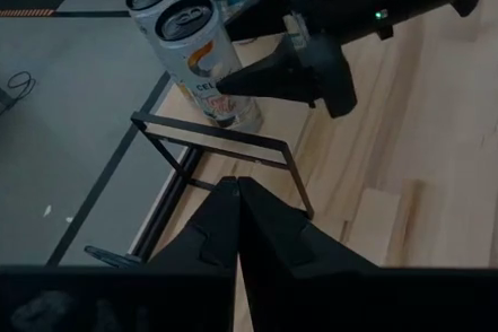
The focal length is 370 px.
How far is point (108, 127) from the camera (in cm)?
201.8
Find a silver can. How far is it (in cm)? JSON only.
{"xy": [197, 44], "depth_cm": 31.7}
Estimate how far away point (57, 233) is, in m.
1.73
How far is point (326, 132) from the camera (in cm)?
53.8
